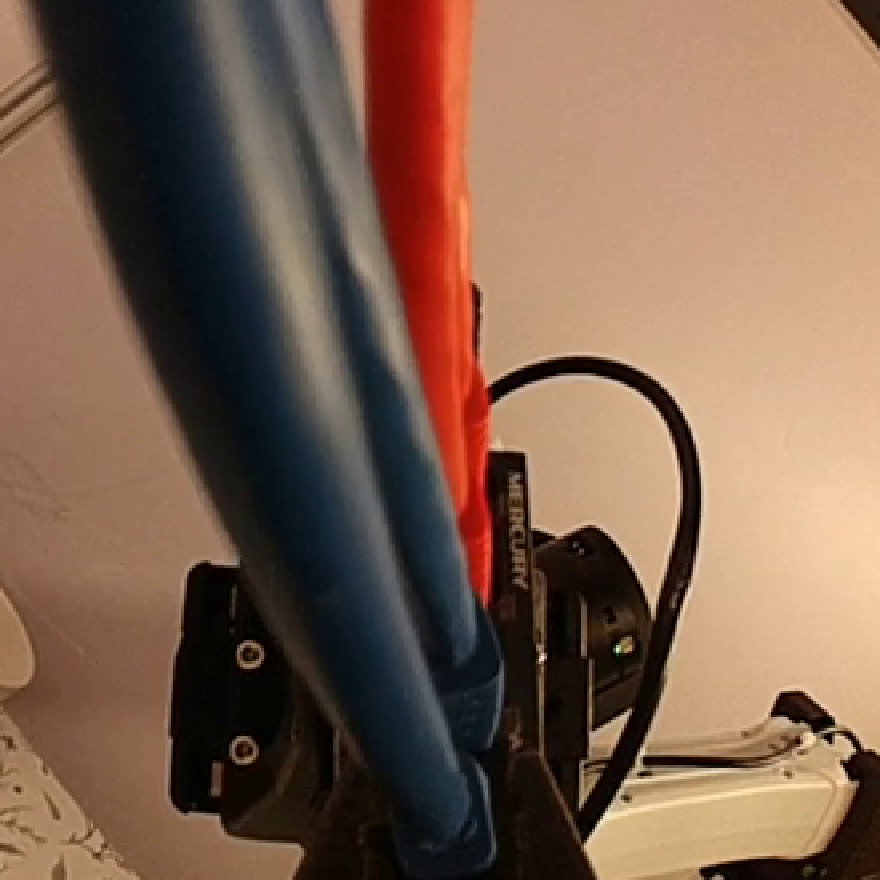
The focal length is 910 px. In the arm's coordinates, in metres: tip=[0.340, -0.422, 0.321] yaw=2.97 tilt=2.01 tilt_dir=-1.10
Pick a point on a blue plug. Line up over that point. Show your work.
Blue plug: pixel (444, 836)
Spot straight below the gripper: left of the picture
Gap right in the picture ≈ 0.000 m
Gap up in the picture ≈ -0.026 m
Picture right, in the arm's axes = (cos(yaw), sin(yaw)) = (cos(2.97), sin(2.97)) = (-0.985, 0.171)
Picture up, in the arm's axes = (-sin(yaw), cos(yaw)) = (-0.171, -0.985)
Move = gap right × picture right + gap up × picture up = 0.000 × (-0.985, 0.171) + (-0.026) × (-0.171, -0.985) = (0.004, 0.026) m
New position = tip + move = (0.340, -0.422) + (0.004, 0.026) = (0.344, -0.396) m
Length of the move = √(0.004² + 0.026²) = 0.026 m
Already lined up (within 0.02 m)? 0.026 ≥ 0.02, so no
